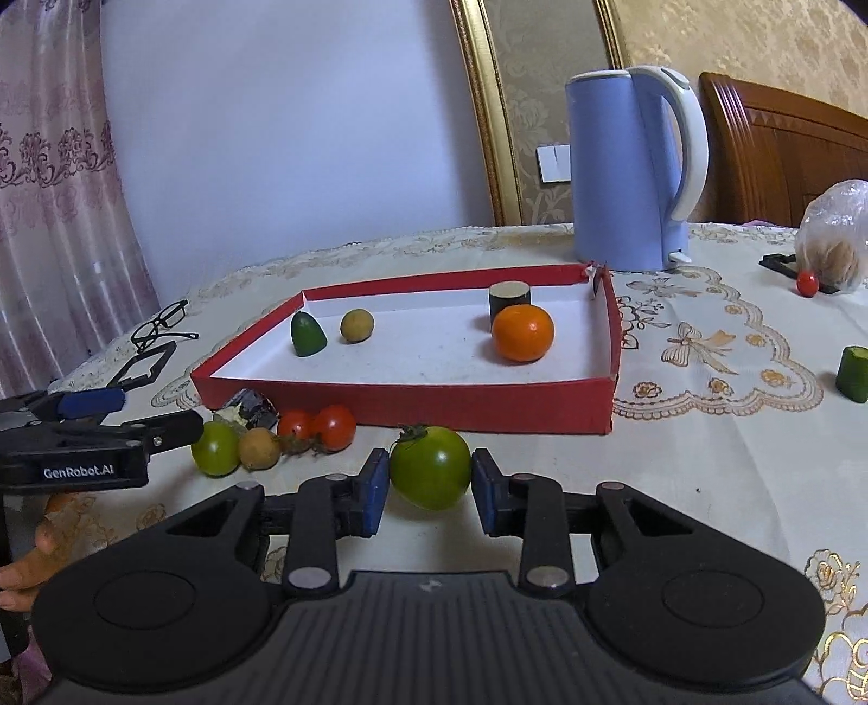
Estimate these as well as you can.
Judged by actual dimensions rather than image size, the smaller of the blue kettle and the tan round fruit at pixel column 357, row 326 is the tan round fruit.
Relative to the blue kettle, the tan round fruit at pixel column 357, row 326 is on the left in the image.
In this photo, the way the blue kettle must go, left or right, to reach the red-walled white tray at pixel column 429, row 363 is left.
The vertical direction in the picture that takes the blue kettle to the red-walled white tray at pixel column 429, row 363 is down.
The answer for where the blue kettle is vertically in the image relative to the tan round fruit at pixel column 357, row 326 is up.
